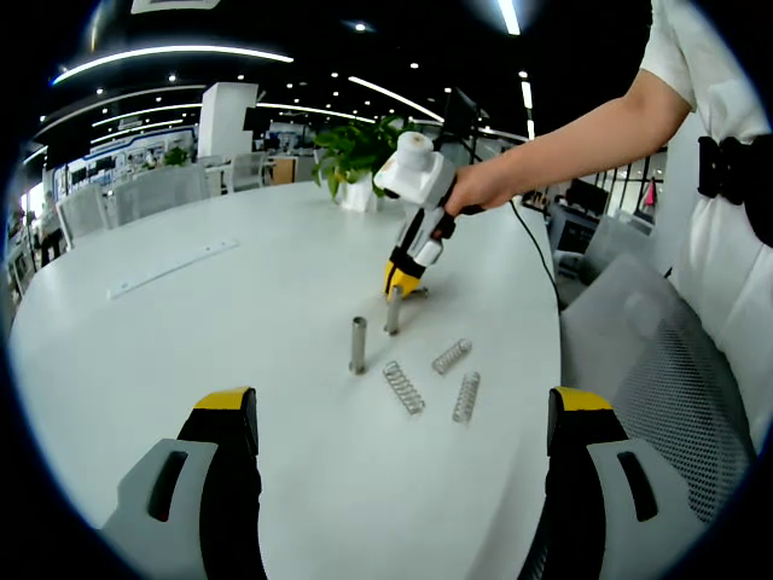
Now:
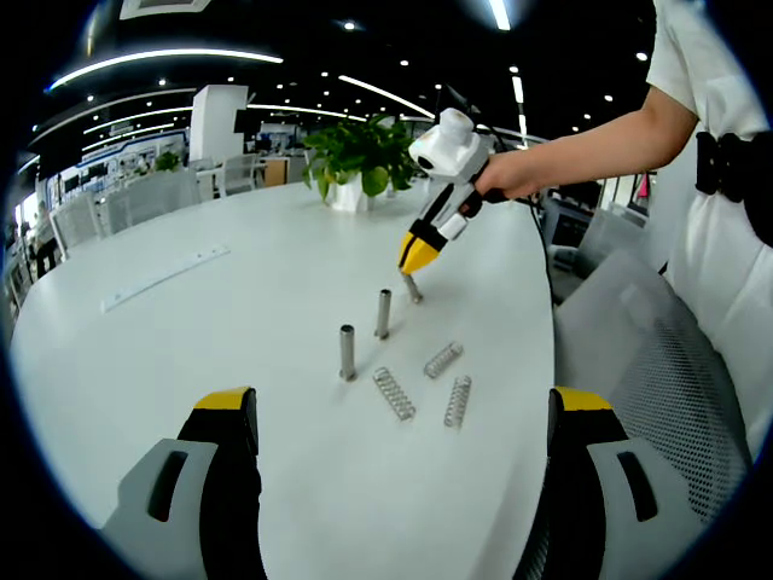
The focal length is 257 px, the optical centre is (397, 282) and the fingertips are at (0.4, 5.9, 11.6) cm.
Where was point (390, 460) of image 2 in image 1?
[398, 455]
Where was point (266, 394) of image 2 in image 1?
[270, 389]
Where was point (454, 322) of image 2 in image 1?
[462, 320]
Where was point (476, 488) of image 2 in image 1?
[483, 484]
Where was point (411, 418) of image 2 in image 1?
[419, 413]
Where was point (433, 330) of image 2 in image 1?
[440, 327]
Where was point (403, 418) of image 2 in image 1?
[412, 412]
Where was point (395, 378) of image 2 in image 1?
[404, 373]
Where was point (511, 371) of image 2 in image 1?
[518, 369]
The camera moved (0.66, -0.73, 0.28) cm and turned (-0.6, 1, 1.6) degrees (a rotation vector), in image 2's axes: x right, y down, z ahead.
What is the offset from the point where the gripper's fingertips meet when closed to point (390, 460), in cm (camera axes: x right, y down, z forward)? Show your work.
Match in image 1: (398, 455)
Lens distortion: too large to triangulate
Estimated depth ≈ 15.6 cm
Right of the camera ≈ -0.5 cm
Down from the camera ≈ 13.2 cm
Offset = (right, down, depth) - fingertips = (-0.5, 13.2, 15.6) - (0.4, 5.9, 11.6) = (-0.9, 7.3, 4.0) cm
Would closing now pinch that exact spot? no
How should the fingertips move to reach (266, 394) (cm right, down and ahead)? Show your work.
Match in image 1: (270, 389)
Lens distortion: too large to triangulate
Estimated depth ≈ 18.9 cm
Right of the camera ≈ -11.6 cm
Down from the camera ≈ 9.9 cm
Offset = (right, down, depth) - fingertips = (-11.6, 9.9, 18.9) - (0.4, 5.9, 11.6) = (-12.0, 4.0, 7.3) cm
Would closing now pinch that exact spot? no
